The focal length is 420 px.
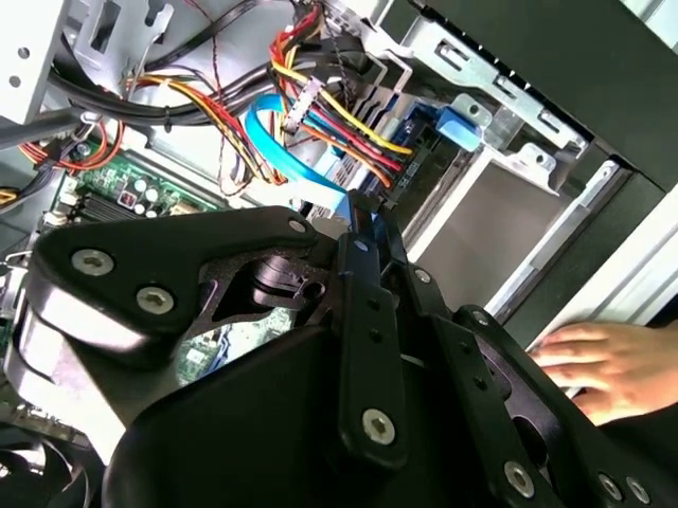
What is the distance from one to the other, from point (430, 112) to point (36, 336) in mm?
149

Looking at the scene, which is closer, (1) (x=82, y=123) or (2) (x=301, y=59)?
(2) (x=301, y=59)

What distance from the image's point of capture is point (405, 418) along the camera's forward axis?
6.9 cm

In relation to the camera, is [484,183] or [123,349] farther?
[484,183]

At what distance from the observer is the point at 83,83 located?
0.201 metres

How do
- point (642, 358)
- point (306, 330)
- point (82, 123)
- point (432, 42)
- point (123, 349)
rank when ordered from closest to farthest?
point (123, 349) → point (306, 330) → point (432, 42) → point (82, 123) → point (642, 358)

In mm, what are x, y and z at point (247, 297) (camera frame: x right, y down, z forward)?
(-23, 12, 108)

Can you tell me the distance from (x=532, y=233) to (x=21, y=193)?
0.318 metres

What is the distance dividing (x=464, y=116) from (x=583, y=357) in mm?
320

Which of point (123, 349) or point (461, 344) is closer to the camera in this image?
point (123, 349)

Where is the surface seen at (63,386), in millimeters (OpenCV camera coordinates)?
(-46, 23, 69)

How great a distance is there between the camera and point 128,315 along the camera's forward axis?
0.212 feet

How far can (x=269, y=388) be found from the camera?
0.235 ft

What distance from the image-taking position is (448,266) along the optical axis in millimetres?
275

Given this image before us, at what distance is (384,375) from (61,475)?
1.167 ft

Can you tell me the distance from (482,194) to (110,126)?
25.2 cm

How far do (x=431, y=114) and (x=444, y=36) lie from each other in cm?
3.4

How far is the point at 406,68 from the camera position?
0.630 feet

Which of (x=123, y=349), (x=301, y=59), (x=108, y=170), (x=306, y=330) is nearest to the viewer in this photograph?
(x=123, y=349)

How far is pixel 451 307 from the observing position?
0.249m

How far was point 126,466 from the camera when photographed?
5.3cm

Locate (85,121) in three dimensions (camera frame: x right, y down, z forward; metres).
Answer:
(-0.151, -0.078, 0.248)

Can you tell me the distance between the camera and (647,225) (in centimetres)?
37.0
